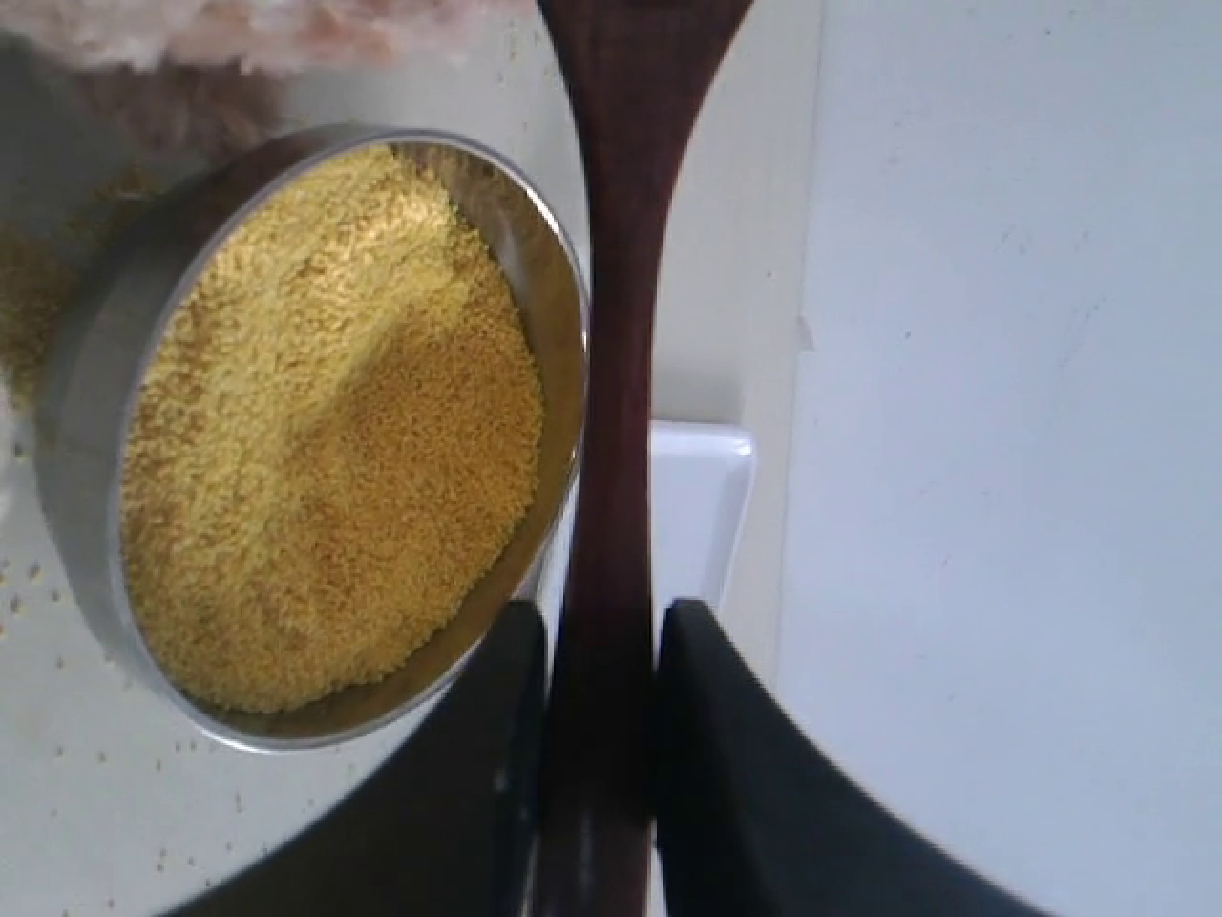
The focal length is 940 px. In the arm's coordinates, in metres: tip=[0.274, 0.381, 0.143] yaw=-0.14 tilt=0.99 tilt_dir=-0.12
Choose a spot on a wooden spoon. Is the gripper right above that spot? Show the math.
Wooden spoon: pixel (638, 58)
Where the gripper would land: (119, 478)
Offset right in the picture ~ 0.010 m
Offset up in the picture ~ 0.073 m
Picture right, in the arm's axes = (cos(yaw), sin(yaw)) = (cos(-0.14), sin(-0.14)) = (0.990, -0.140)
Picture up, in the arm's axes = (-sin(yaw), cos(yaw)) = (0.140, 0.990)
Move = offset right * picture right + offset up * picture up = 0.010 * (0.990, -0.140) + 0.073 * (0.140, 0.990) = (0.020, 0.071) m
Target = tip + move = (0.274, 0.381) + (0.020, 0.071) = (0.294, 0.452) m
Distance to move = sqrt(0.020**2 + 0.071**2) = 0.074 m
Lined up (within 0.02 m)? 0.074 >= 0.02, so no
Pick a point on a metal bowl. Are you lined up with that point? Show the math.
Metal bowl: pixel (107, 335)
Where the gripper would land: (119, 478)
Offset right in the picture ~ -0.002 m
Offset up in the picture ~ 0.028 m
Picture right, in the arm's axes = (cos(yaw), sin(yaw)) = (cos(-0.14), sin(-0.14)) = (0.990, -0.140)
Picture up, in the arm's axes = (-sin(yaw), cos(yaw)) = (0.140, 0.990)
Move = offset right * picture right + offset up * picture up = -0.002 * (0.990, -0.140) + 0.028 * (0.140, 0.990) = (0.002, 0.028) m
Target = tip + move = (0.274, 0.381) + (0.002, 0.028) = (0.276, 0.409) m
Distance to move = sqrt(0.002**2 + 0.028**2) = 0.028 m
Lined up (within 0.02 m)? 0.028 >= 0.02, so no
